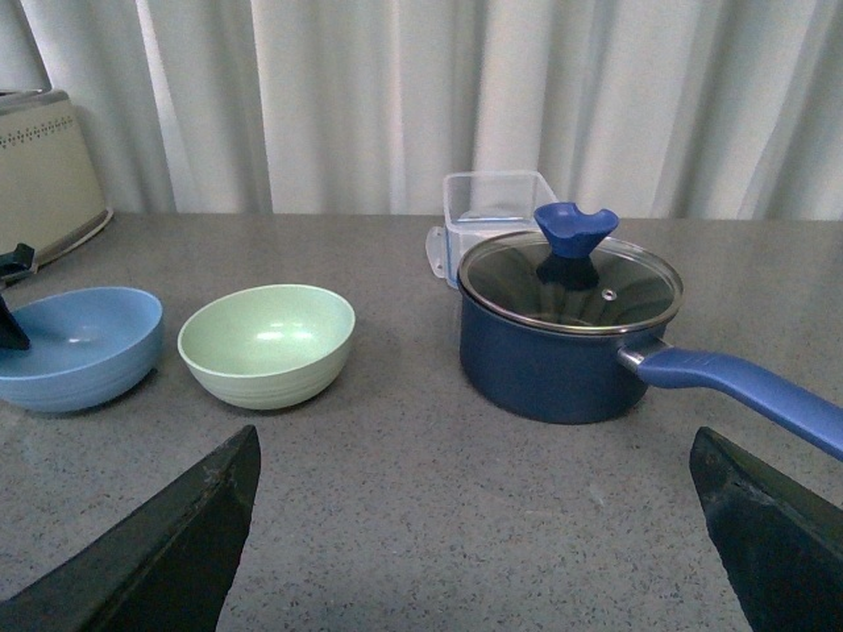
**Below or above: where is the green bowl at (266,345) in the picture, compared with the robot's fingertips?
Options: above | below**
above

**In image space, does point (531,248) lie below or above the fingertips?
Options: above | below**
above

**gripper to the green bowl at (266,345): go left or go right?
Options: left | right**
left

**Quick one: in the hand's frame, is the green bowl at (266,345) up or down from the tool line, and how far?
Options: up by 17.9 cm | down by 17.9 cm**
down by 17.9 cm

